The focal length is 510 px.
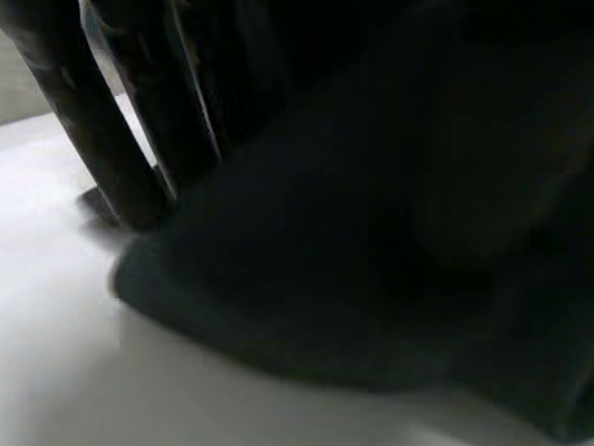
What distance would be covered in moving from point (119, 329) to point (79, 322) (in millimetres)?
20

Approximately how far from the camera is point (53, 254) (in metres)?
0.250

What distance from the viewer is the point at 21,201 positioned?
1.083ft

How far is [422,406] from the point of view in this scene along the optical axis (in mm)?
141

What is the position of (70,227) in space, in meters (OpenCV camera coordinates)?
(-0.125, 0.003, 0.278)

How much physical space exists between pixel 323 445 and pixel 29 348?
0.387 ft

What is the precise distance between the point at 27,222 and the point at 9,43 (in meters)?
0.415

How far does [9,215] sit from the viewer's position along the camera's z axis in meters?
0.308

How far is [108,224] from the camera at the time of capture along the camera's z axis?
0.276 m

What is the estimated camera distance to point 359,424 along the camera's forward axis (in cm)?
13.7

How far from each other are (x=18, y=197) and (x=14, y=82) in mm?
354

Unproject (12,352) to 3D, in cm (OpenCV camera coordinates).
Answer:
(-10.4, 4.7, 18.2)

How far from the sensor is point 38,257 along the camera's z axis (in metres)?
0.250

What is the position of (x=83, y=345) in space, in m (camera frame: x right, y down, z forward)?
(-0.077, 0.045, 0.181)

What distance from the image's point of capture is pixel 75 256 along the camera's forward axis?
24.6 centimetres

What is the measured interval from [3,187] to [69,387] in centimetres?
25.7

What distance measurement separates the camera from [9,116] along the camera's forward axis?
617 millimetres

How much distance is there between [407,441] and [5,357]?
0.143 metres
